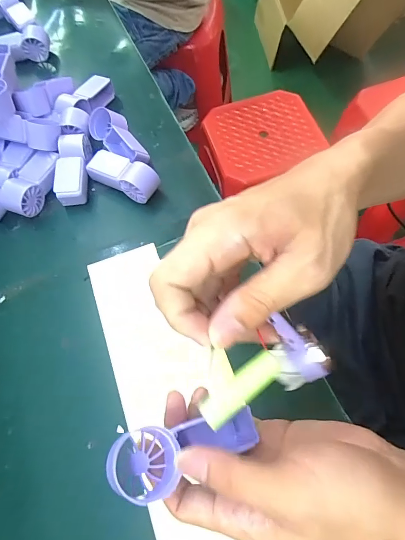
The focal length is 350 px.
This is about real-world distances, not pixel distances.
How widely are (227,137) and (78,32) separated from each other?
0.407 m

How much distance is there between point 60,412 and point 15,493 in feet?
0.231

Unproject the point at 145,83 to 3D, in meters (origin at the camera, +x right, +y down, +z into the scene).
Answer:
(-0.085, -0.279, 0.528)

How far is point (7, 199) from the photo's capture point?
0.415 m

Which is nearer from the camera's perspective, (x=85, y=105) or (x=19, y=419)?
(x=19, y=419)

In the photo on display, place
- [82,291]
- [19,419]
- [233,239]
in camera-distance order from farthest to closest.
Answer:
[82,291], [19,419], [233,239]

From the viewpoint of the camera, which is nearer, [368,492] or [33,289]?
[368,492]

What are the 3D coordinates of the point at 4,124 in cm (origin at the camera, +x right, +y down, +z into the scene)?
(-24.1, -17.7, 43.0)

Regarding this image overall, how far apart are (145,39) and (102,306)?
897mm

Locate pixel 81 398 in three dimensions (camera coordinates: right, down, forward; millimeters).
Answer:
(-116, 123, 338)

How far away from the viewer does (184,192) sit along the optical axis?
444 mm

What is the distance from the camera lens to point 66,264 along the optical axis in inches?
15.92

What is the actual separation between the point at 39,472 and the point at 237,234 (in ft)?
0.950

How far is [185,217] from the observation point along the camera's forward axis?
0.425 meters

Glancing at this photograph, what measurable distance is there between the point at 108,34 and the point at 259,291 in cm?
64.7

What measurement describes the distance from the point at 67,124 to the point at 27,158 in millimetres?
66

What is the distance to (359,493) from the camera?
0.563 ft

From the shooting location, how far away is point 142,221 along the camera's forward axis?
42.4 centimetres

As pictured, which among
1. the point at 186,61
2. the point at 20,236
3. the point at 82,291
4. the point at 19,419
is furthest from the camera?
the point at 186,61

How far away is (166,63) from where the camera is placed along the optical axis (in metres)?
1.065

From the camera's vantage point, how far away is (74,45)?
1.949 ft

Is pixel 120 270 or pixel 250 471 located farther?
pixel 120 270

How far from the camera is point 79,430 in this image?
1.064 ft
